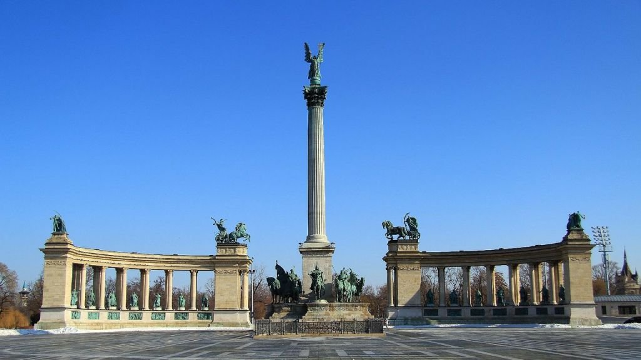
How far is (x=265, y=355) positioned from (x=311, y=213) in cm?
2761

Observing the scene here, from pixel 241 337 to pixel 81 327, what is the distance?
30718 millimetres

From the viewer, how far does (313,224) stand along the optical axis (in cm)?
5541

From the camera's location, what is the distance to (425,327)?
7119 centimetres

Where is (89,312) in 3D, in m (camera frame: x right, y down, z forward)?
(-26.98, 15.48, 72.19)

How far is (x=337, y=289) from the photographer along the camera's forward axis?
51.3m

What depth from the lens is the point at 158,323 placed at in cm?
7769

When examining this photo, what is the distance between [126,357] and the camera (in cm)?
2889

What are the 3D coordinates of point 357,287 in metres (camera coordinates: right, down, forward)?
(3.27, 9.47, 54.12)

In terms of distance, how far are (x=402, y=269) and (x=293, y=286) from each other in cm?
2933

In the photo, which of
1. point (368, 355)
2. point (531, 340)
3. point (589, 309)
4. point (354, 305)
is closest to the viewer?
point (368, 355)

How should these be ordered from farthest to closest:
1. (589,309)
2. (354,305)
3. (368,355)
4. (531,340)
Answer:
1. (589,309)
2. (354,305)
3. (531,340)
4. (368,355)

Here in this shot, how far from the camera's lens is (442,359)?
2539cm

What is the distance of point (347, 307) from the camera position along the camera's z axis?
5031 cm

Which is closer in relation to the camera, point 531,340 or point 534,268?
point 531,340

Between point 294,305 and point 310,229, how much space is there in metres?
7.27

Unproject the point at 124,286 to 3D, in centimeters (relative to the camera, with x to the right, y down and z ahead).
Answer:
(-2452, 1338, 7738)

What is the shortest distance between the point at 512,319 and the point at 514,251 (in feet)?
27.0

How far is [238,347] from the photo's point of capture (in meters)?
35.4

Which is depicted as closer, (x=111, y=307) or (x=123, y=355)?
(x=123, y=355)

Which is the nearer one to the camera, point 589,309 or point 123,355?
point 123,355

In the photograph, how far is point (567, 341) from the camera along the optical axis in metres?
38.7

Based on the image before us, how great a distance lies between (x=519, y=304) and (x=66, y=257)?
5433 centimetres
